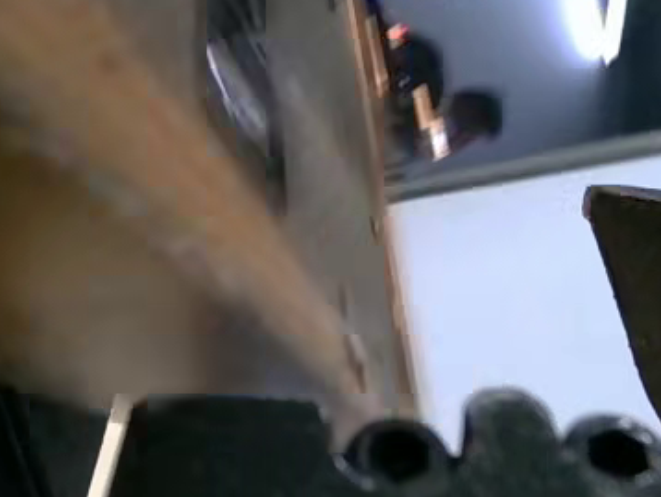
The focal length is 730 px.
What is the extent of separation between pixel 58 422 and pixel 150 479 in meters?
0.03

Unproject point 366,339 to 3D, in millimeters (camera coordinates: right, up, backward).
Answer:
(6, -15, -122)

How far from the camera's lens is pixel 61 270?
0.202 ft

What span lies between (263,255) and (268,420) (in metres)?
0.03

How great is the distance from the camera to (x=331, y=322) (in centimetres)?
10.2

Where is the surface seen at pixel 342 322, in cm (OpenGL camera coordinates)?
(0.2, -1.1, -11.0)

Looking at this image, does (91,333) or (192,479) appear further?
(91,333)

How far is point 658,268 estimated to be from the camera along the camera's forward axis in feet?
0.29

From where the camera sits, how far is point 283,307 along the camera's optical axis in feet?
0.27

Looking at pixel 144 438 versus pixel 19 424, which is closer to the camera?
pixel 144 438

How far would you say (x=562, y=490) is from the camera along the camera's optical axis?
1.93 inches

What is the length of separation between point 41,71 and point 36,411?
39 millimetres

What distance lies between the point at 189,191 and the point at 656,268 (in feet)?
0.19

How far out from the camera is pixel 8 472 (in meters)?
0.07

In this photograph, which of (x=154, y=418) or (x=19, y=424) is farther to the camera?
(x=19, y=424)

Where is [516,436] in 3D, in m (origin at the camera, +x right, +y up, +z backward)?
(0.013, -0.013, -0.052)

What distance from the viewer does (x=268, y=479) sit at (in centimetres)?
4.9

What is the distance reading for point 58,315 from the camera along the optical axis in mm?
67

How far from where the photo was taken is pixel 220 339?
7.4cm
